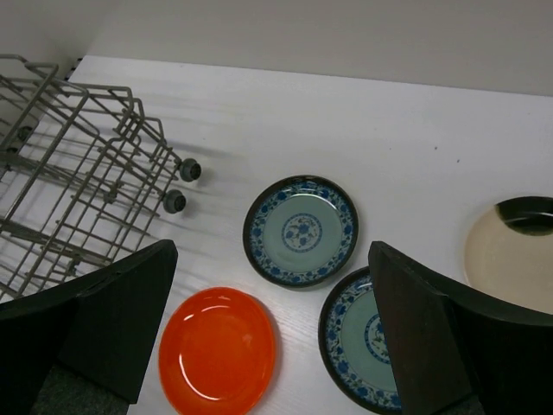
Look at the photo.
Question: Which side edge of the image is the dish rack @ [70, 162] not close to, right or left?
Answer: right

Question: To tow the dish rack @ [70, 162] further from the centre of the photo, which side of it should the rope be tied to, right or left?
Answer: left

